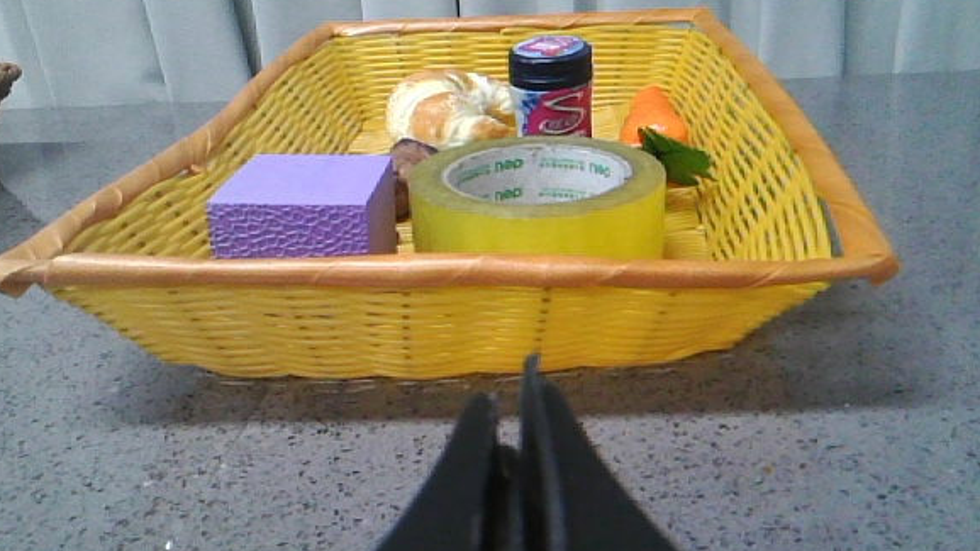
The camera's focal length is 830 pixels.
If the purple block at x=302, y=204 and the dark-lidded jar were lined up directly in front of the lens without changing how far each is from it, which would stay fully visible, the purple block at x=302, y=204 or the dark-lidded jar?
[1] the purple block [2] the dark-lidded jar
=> 1
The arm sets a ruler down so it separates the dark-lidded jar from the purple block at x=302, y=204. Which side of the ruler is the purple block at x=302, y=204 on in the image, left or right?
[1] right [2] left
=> 2
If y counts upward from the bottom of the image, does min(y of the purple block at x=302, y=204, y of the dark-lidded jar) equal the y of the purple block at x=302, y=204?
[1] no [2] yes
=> 2
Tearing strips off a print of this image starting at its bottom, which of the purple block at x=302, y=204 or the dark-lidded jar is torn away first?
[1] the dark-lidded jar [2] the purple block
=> 2
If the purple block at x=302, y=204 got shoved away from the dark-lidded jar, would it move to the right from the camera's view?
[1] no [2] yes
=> 1
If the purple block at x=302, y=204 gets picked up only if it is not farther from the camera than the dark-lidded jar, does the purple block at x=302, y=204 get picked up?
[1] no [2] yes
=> 2
